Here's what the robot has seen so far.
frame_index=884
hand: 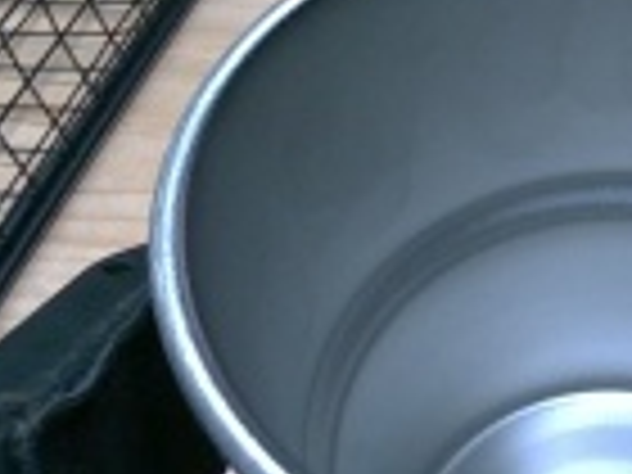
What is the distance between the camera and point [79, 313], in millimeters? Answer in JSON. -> {"result_mm": 80}
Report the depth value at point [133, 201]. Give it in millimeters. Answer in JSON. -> {"result_mm": 204}
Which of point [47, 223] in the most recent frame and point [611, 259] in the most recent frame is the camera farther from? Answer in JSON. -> {"result": "point [47, 223] in the most recent frame"}
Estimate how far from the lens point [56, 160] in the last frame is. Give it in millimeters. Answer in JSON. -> {"result_mm": 210}
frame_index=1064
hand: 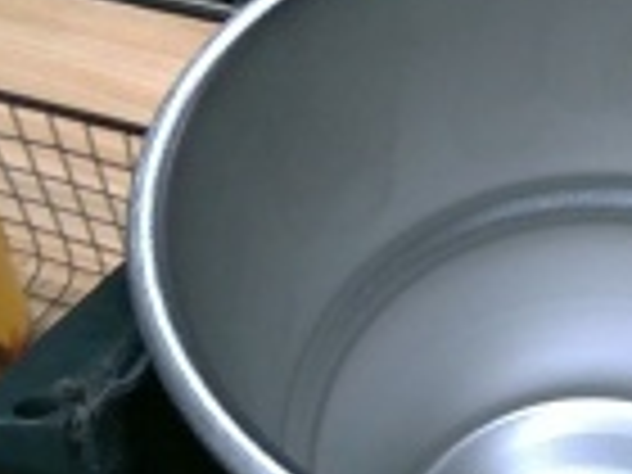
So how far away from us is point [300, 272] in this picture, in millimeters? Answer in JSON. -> {"result_mm": 94}
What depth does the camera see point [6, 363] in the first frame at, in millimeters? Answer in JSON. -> {"result_mm": 74}
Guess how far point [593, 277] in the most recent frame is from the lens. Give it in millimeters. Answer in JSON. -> {"result_mm": 114}
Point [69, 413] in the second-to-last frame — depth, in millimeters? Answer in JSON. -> {"result_mm": 69}
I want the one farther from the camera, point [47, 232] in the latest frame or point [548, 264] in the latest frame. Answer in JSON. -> {"result": "point [47, 232] in the latest frame"}
